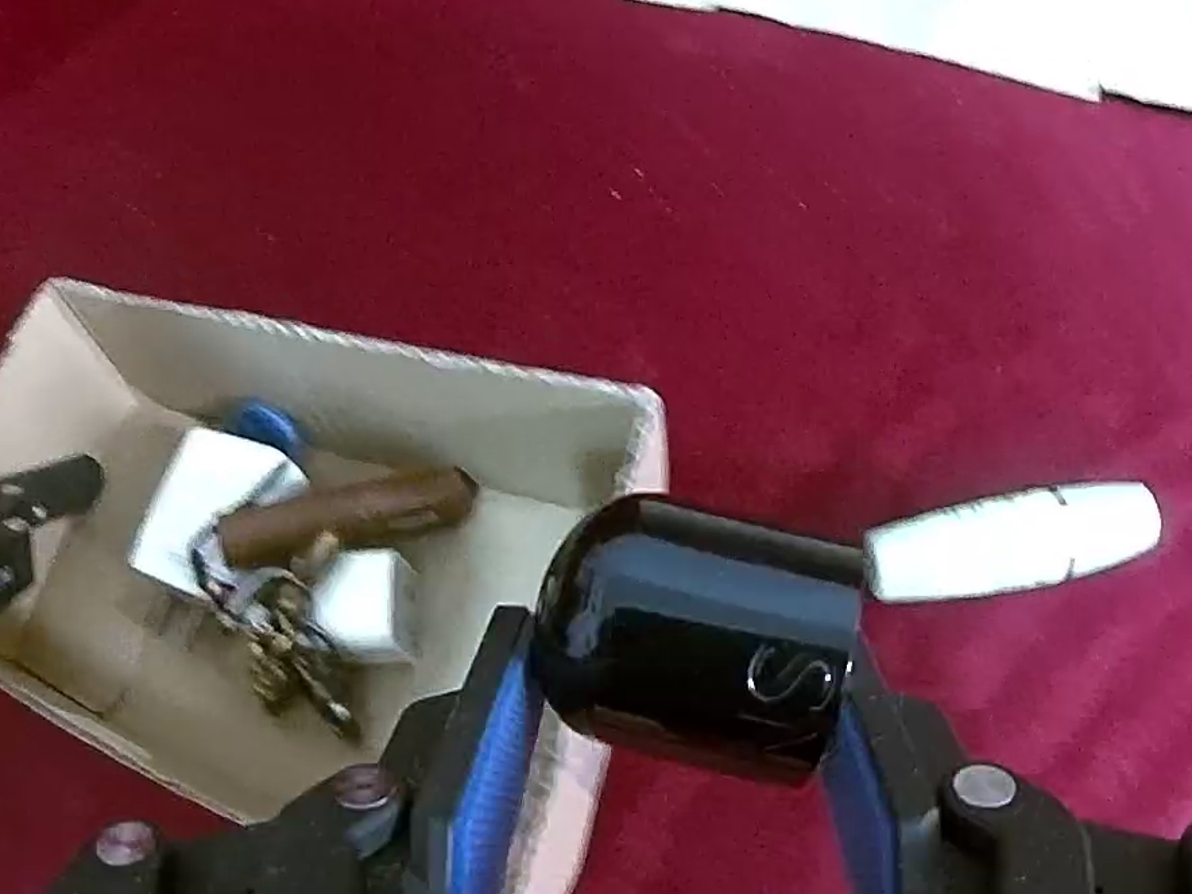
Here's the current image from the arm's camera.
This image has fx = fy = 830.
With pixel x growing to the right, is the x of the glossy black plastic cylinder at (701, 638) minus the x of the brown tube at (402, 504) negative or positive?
positive
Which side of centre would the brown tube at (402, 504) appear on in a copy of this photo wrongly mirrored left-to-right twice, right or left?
left
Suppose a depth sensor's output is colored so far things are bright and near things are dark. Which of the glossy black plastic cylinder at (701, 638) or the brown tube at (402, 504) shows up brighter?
the brown tube
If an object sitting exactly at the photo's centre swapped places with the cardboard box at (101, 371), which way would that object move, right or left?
left
